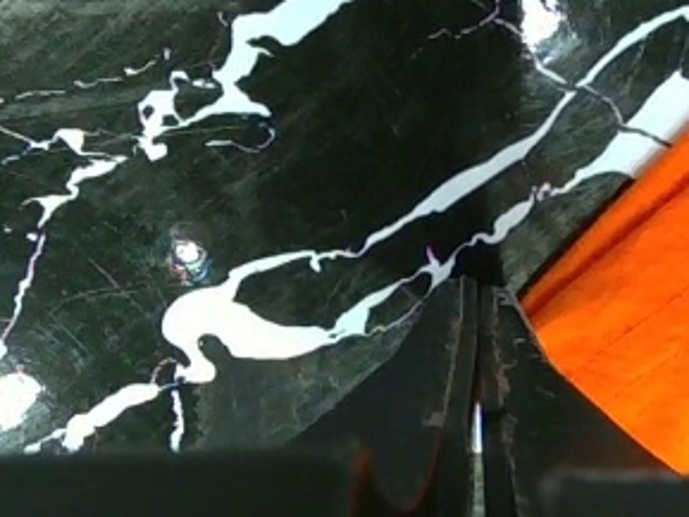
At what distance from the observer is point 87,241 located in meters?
0.148

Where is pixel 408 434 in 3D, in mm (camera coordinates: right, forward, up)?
(6, 90, -17)

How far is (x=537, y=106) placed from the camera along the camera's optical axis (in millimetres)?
134

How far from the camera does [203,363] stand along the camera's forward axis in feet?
0.525

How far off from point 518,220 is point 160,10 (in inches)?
2.40

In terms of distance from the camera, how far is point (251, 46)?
13.1 cm

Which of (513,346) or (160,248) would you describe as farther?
(160,248)

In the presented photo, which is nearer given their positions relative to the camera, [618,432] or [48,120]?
[618,432]

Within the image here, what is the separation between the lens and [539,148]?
0.138m

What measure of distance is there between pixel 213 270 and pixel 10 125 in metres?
0.036

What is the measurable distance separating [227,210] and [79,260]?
24 mm

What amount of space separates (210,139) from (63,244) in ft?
0.095

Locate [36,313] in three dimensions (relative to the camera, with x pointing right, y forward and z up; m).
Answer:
(-0.047, 0.155, -0.008)

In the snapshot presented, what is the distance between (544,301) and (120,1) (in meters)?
0.079

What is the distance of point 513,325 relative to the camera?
0.416 feet

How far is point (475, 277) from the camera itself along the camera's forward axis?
0.150 meters

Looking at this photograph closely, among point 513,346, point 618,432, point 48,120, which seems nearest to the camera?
point 618,432

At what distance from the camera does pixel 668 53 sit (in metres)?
0.129

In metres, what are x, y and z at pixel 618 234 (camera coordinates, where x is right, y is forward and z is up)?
(0.044, 0.144, 0.004)

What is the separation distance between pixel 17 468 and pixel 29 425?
0.137m

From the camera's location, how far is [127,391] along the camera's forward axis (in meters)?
0.163

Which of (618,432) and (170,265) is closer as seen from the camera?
(618,432)

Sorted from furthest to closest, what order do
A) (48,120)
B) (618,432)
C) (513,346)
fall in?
(48,120)
(513,346)
(618,432)
